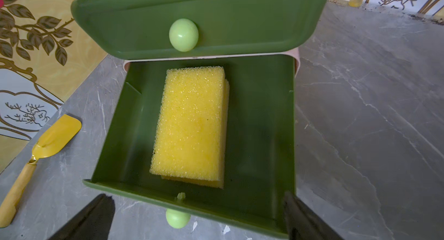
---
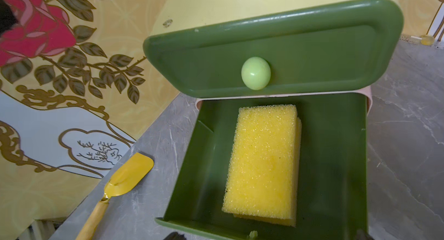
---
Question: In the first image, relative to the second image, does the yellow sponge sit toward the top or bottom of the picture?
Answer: top

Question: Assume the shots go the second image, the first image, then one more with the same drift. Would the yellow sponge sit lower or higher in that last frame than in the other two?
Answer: higher

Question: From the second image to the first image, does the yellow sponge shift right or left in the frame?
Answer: left

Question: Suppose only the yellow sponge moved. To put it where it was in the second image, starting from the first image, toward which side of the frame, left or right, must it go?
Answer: right

